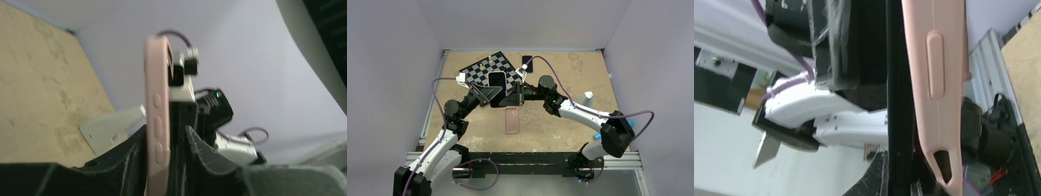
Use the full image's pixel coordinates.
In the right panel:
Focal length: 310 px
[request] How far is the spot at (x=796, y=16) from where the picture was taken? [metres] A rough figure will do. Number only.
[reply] 0.25
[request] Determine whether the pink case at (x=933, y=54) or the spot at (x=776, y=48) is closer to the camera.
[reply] pink case at (x=933, y=54)
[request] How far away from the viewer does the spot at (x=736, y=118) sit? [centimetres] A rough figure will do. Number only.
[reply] 287
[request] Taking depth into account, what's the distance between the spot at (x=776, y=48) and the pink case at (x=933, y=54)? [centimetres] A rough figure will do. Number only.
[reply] 72
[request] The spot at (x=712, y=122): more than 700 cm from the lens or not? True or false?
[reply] False.
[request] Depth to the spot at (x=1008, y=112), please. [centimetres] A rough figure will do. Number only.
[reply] 49
